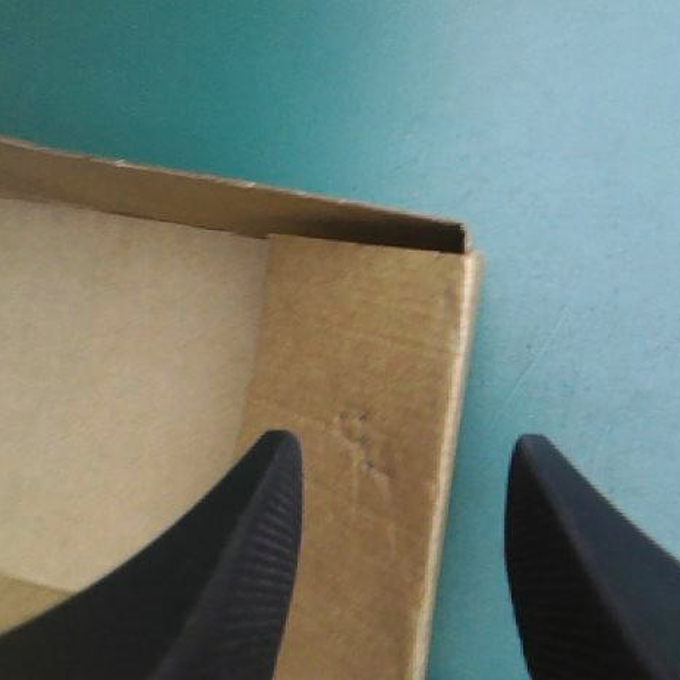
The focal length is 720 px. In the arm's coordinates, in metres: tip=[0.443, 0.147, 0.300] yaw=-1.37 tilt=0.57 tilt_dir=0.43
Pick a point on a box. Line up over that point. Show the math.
Box: at (131, 317)
Going straight down, the gripper lands at: (460, 452)
Error right in the picture: about -0.155 m
Error up in the picture: about 0.059 m
Picture right, in the arm's axes = (cos(yaw), sin(yaw)) = (cos(-1.37), sin(-1.37)) = (0.199, -0.980)
Picture up, in the arm's axes = (-sin(yaw), cos(yaw)) = (0.980, 0.199)
Move = error right * picture right + error up * picture up = -0.155 * (0.199, -0.980) + 0.059 * (0.980, 0.199) = (0.027, 0.164) m
Goal = tip + move = (0.443, 0.147) + (0.027, 0.164) = (0.470, 0.311) m
Length of the move = sqrt(0.027^2 + 0.164^2) = 0.166 m
Already lined up (within 0.02 m)? 0.166 >= 0.02, so no
